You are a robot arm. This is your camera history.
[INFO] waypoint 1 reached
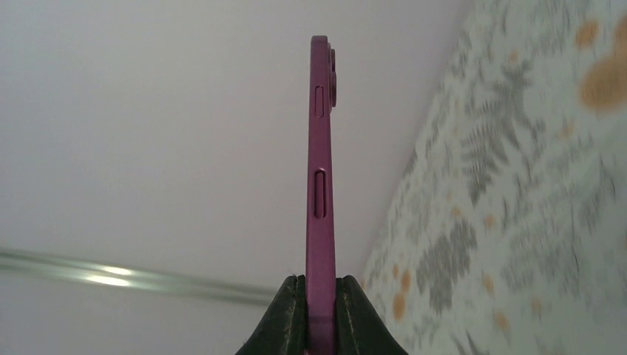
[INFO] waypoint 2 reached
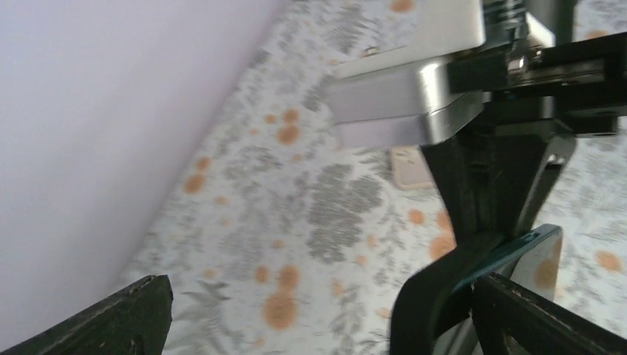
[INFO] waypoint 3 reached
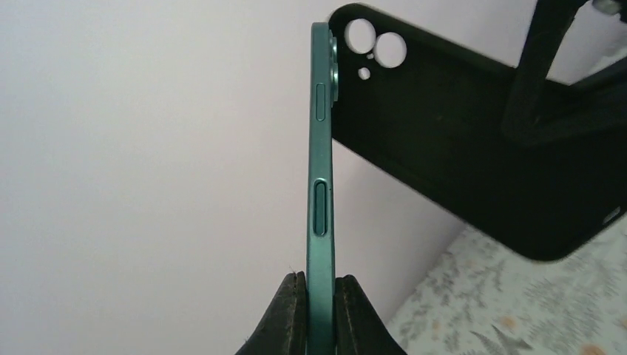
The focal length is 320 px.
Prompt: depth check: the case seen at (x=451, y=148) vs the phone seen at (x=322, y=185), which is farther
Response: The case.

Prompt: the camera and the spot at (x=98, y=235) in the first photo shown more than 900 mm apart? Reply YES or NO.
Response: NO.

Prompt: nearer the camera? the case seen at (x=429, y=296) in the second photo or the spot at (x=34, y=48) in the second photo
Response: The case seen at (x=429, y=296) in the second photo.

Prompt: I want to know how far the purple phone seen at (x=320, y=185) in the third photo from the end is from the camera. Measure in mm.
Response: Roughly 101 mm.

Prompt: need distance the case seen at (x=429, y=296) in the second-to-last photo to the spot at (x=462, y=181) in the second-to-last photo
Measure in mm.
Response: Roughly 79 mm.

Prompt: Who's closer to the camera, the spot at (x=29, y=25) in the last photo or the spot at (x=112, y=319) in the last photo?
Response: The spot at (x=29, y=25) in the last photo.

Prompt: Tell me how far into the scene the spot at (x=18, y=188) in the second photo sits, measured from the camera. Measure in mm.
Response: Roughly 352 mm.

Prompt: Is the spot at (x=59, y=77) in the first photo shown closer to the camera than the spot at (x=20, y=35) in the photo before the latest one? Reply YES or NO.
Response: NO.

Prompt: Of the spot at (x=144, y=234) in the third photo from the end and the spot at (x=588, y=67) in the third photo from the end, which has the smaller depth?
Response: The spot at (x=588, y=67) in the third photo from the end.

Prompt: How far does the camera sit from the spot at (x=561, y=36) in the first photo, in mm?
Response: Roughly 286 mm.

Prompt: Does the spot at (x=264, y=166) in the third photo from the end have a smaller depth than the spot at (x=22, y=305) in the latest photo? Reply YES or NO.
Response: NO.

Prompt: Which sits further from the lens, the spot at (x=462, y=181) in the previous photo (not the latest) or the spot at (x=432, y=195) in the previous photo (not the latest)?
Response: The spot at (x=432, y=195) in the previous photo (not the latest).

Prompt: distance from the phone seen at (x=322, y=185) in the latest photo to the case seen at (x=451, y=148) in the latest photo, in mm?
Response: Roughly 92 mm.

